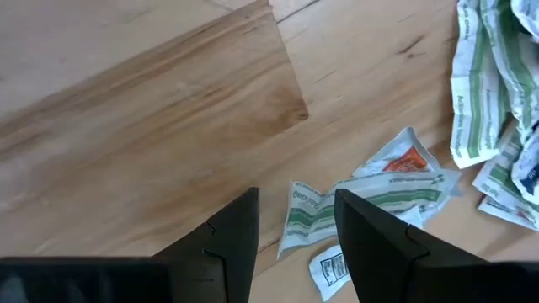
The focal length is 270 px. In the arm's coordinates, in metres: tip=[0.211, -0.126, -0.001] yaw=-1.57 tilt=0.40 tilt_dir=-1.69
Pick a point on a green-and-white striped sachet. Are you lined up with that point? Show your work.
Green-and-white striped sachet: pixel (477, 87)
Going straight down, the gripper lands at: (295, 201)
Offset right in the picture ~ 0.079 m
Offset up in the picture ~ 0.041 m
Picture right, in the arm's axes = (cos(yaw), sin(yaw)) = (cos(-1.57), sin(-1.57)) = (0.001, -1.000)
Picture up, in the arm's axes = (-sin(yaw), cos(yaw)) = (1.000, 0.001)
Move = offset right * picture right + offset up * picture up = 0.079 * (0.001, -1.000) + 0.041 * (1.000, 0.001) = (0.041, -0.079) m
New position = tip + move = (0.211, -0.126) + (0.041, -0.079) = (0.252, -0.205) m
Distance to move = sqrt(0.041**2 + (-0.079)**2) = 0.089 m
Lined up (within 0.02 m)? 0.089 >= 0.02, so no
